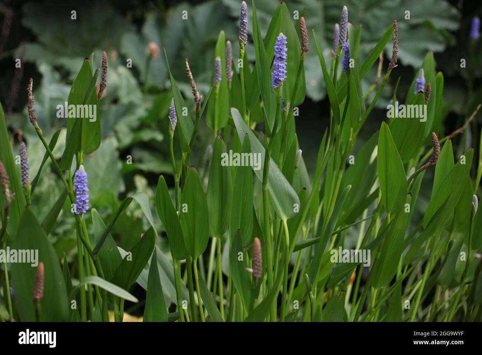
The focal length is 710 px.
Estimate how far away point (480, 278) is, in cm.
126.9
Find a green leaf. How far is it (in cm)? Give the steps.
Position in the image: (274, 173)
Edges: (233, 108), (293, 215)
Size in pixels = √((293 − 233)² + (215 − 108)²) = 123 px
True size ≈ 20.6 cm
Distance from the camera = focal length × true size ÷ size in pixels = 710 × 20.6 ÷ 123 = 118.9 cm
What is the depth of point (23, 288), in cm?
106.5
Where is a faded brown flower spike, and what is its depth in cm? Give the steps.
Position in the image: (395, 46)
Edges: (392, 68), (396, 20)
Size in pixels = √((396 − 392)² + (68 − 20)²) = 48 px
True size ≈ 8.0 cm
Distance from the camera = focal length × true size ÷ size in pixels = 710 × 8.0 ÷ 48 = 118.3 cm
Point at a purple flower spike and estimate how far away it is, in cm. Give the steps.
Position in the image: (279, 62)
Edges: (276, 88), (282, 33)
Size in pixels = √((282 − 276)² + (88 − 33)²) = 55 px
True size ≈ 9.1 cm
Distance from the camera = focal length × true size ÷ size in pixels = 710 × 9.1 ÷ 55 = 117.5 cm
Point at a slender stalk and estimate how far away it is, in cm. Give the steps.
Position in the image: (242, 81)
Edges: (239, 39), (248, 126)
Size in pixels = √((248 − 239)² + (126 − 39)²) = 87 px
True size ≈ 16.1 cm
Distance from the camera = focal length × true size ÷ size in pixels = 710 × 16.1 ÷ 87 = 131.4 cm
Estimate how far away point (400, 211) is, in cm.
121.2
